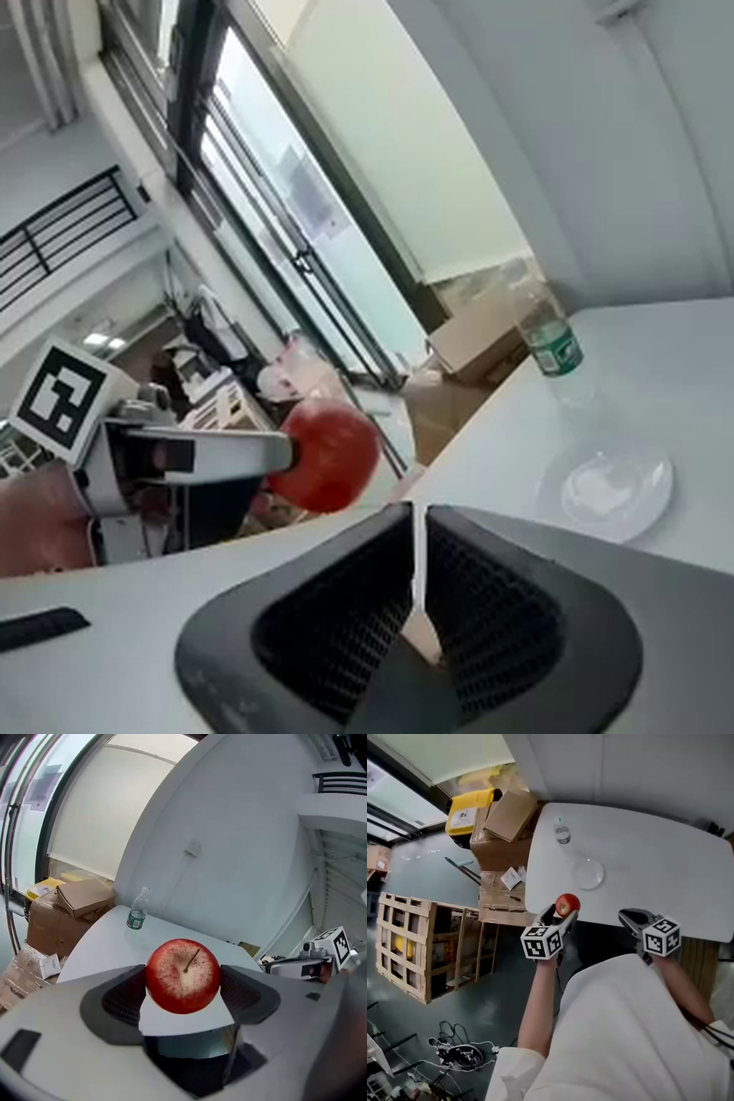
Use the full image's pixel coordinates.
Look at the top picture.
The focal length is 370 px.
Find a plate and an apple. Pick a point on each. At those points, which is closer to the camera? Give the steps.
Plate: at (607, 487), depth ≈ 35.0 cm
Apple: at (329, 457), depth ≈ 22.1 cm
Comparison: 22.1 < 35.0
Closer to the camera: apple
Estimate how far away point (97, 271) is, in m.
3.07
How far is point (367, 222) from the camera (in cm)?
153.1
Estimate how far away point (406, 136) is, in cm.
116.2
